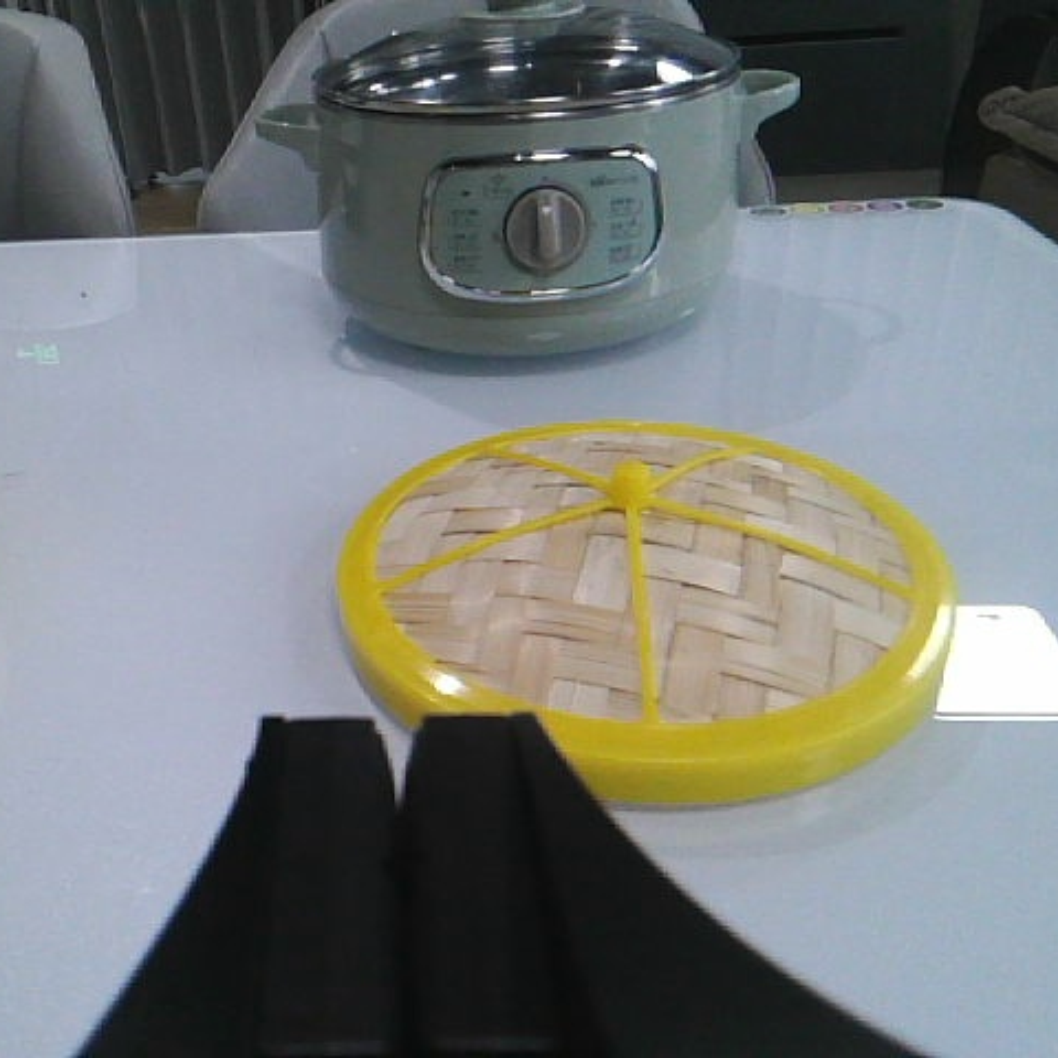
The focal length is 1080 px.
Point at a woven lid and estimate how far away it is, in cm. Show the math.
Location: (715, 611)
Edges: (341, 592), (948, 632)
Apparent span = √((948 - 341)² + (632 - 592)²) = 608 px
True span ≈ 20.2 cm
Depth = focal length × true span / apparent span = 1080 × 20.2 / 608 = 35.9 cm
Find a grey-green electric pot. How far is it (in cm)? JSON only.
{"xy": [523, 159], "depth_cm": 52.2}
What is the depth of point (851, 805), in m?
0.32
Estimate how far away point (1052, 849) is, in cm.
30.1
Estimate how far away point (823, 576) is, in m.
0.36
